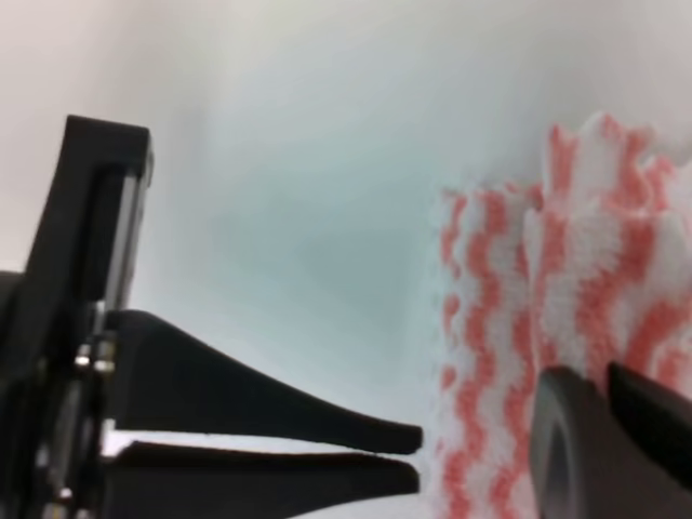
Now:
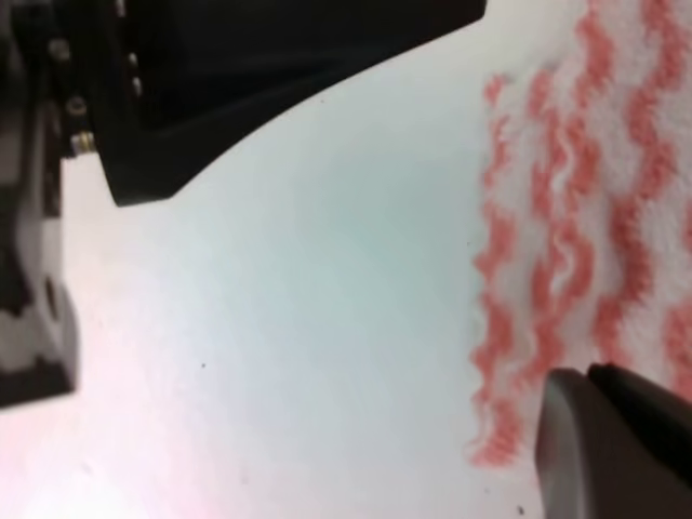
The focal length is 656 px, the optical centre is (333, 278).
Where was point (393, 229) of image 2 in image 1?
[313, 352]
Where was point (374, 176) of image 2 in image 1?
[296, 310]
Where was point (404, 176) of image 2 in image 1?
[320, 309]
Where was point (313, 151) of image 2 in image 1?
[245, 291]
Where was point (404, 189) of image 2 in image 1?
[321, 319]
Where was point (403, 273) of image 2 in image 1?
[324, 387]
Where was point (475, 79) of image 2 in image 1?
[369, 235]
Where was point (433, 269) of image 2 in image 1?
[347, 383]
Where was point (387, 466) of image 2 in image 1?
out of view
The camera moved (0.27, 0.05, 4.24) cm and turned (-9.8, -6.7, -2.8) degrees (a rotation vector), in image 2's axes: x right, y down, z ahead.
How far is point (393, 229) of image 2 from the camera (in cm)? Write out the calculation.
Same point in image 1: (313, 352)
Lens distortion: small
With the camera's turn undone = (313, 352) rotated by (9.8, 6.7, 2.8) degrees = (389, 240)
Shift in y = 240 - 229 = 11 px
Pixels from centre = 240 - 278 = -38 px
Depth = (focal length * move down - pixels from centre * move ahead) / shift = (656 * 0.05 - (-38) * 4.24) / 11 = (32.8 - (-161.12)) / 11 = 193.92 / 11 = 17.6 cm
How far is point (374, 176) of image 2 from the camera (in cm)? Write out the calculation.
Same point in image 1: (296, 310)
Lens distortion: small
With the camera's turn undone = (296, 310) rotated by (9.8, 6.7, 2.8) degrees = (374, 197)
Shift in y = 197 - 176 = 21 px
Pixels from centre = 197 - 278 = -81 px
Depth = (focal length * move down - pixels from centre * move ahead) / shift = (656 * 0.05 - (-81) * 4.24) / 21 = (32.8 - (-343.44)) / 21 = 376.24 / 21 = 17.9 cm
